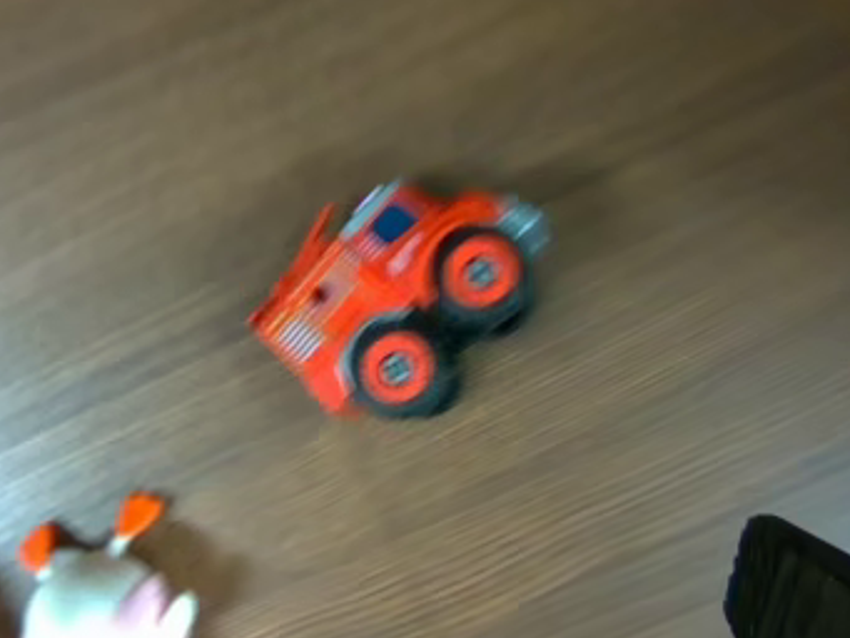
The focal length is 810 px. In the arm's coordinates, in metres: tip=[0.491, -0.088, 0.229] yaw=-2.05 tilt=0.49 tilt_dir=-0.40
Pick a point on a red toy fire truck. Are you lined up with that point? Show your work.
Red toy fire truck: pixel (400, 287)
Where the gripper would land: (376, 381)
Error right in the picture: about 0.008 m
Error up in the picture: about 0.033 m
Picture right, in the arm's axes = (cos(yaw), sin(yaw)) = (cos(-2.05), sin(-2.05)) = (-0.461, -0.887)
Picture up, in the arm's axes = (-sin(yaw), cos(yaw)) = (0.887, -0.461)
Move = error right * picture right + error up * picture up = 0.008 * (-0.461, -0.887) + 0.033 * (0.887, -0.461) = (0.026, -0.022) m
New position = tip + move = (0.491, -0.088) + (0.026, -0.022) = (0.517, -0.110) m
Distance to move = sqrt(0.026^2 + (-0.022)^2) = 0.034 m
Lined up (within 0.02 m)? 0.034 >= 0.02, so no
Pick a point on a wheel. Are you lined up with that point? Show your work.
Wheel: pixel (400, 362)
Where the gripper would land: (376, 381)
Error right in the picture: about 0.008 m
Error up in the picture: about 0.006 m
Picture right, in the arm's axes = (cos(yaw), sin(yaw)) = (cos(-2.05), sin(-2.05)) = (-0.461, -0.887)
Picture up, in the arm's axes = (-sin(yaw), cos(yaw)) = (0.887, -0.461)
Move = error right * picture right + error up * picture up = 0.008 * (-0.461, -0.887) + 0.006 * (0.887, -0.461) = (0.002, -0.010) m
New position = tip + move = (0.491, -0.088) + (0.002, -0.010) = (0.493, -0.098) m
Distance to move = sqrt(0.002^2 + (-0.010)^2) = 0.010 m
Lined up (within 0.02 m)? 0.010 < 0.02, so yes
